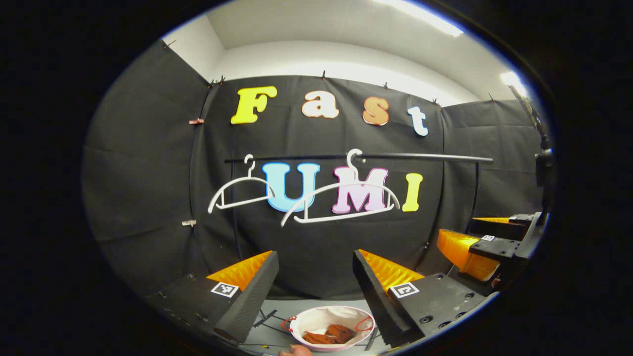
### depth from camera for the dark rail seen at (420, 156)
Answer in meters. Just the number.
0.332

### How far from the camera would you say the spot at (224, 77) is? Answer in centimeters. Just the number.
87.8

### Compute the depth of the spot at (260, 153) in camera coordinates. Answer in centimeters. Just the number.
88.5

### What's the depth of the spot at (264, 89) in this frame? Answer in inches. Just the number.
34.8

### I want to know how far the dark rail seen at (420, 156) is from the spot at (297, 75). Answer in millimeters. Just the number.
1076

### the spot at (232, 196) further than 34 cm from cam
Yes

